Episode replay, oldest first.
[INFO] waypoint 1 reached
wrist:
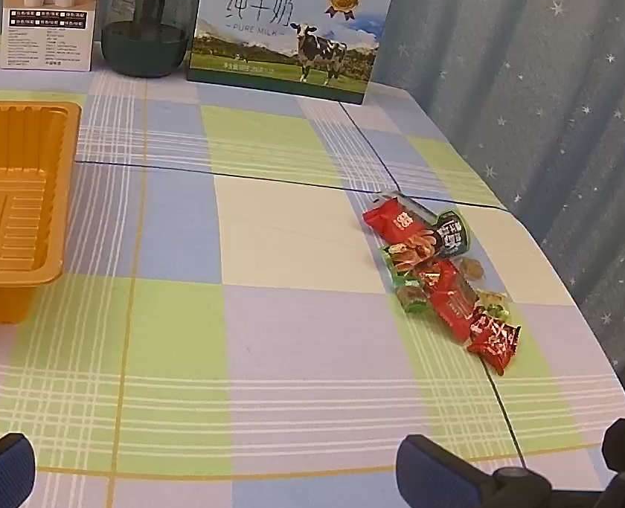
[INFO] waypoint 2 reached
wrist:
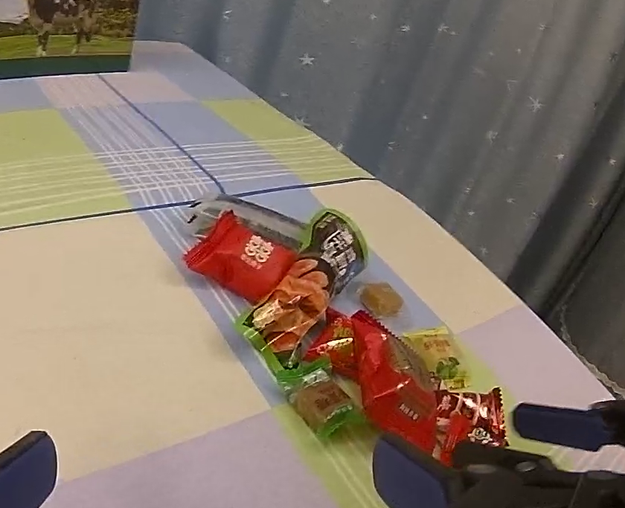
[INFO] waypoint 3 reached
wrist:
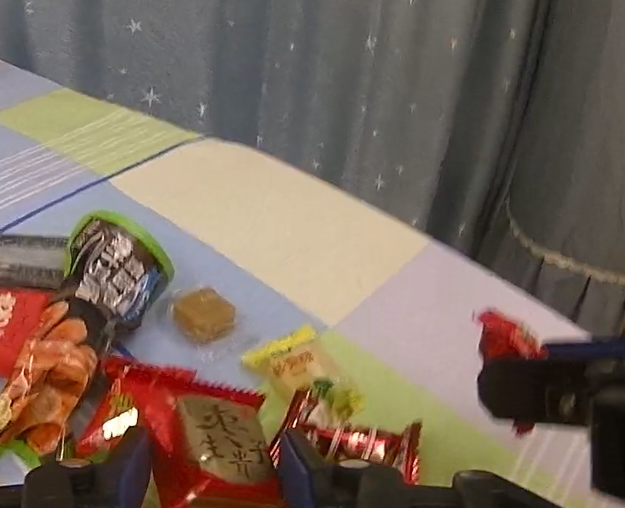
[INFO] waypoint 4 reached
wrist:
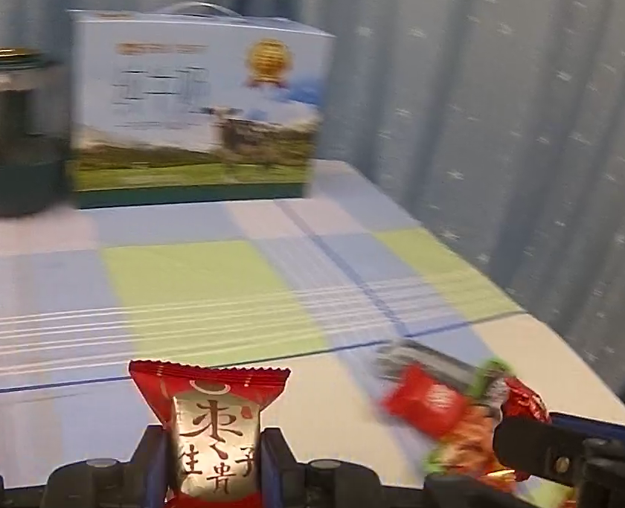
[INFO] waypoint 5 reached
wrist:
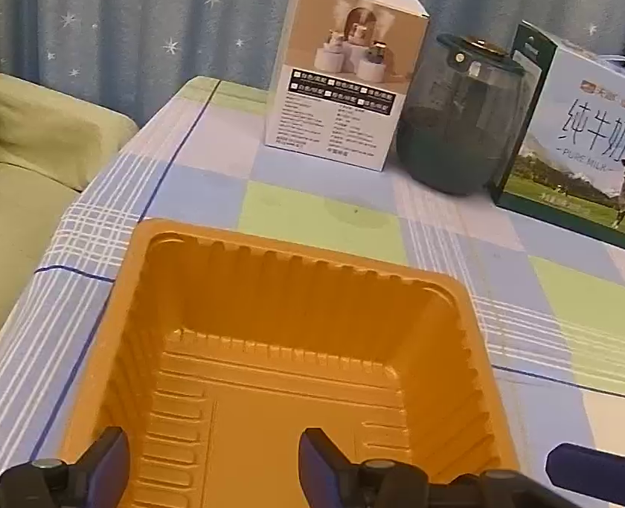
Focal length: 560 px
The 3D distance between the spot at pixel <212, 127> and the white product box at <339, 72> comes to sixteen centimetres.
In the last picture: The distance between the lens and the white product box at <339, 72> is fifty-five centimetres.
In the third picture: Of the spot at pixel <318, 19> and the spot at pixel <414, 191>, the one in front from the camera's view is the spot at pixel <318, 19>.
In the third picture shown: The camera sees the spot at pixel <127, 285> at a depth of twenty-one centimetres.
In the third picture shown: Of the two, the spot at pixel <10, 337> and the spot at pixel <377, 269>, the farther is the spot at pixel <377, 269>.
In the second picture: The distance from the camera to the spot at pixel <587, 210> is one hundred twenty-two centimetres.
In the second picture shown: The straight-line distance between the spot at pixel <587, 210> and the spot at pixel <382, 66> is sixty-four centimetres.
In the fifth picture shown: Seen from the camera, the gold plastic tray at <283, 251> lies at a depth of thirty-four centimetres.
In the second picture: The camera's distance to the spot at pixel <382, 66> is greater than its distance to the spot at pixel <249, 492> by seventy-two centimetres.
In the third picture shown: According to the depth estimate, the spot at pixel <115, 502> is nine centimetres from the camera.
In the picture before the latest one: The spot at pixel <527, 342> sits fifty centimetres from the camera.
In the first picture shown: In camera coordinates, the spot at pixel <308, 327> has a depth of forty-four centimetres.
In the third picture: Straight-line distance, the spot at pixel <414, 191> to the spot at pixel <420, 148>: ten centimetres.
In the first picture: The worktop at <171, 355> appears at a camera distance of thirty-seven centimetres.
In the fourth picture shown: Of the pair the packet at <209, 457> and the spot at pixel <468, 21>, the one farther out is the spot at pixel <468, 21>.
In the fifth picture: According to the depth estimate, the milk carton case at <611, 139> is fifty-seven centimetres from the camera.
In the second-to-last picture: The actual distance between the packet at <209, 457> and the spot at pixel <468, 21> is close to eighty-four centimetres.
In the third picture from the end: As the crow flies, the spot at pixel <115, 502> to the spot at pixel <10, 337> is twelve centimetres.
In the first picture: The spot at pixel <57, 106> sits forty-nine centimetres from the camera.
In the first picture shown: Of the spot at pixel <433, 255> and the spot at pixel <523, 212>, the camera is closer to the spot at pixel <433, 255>.
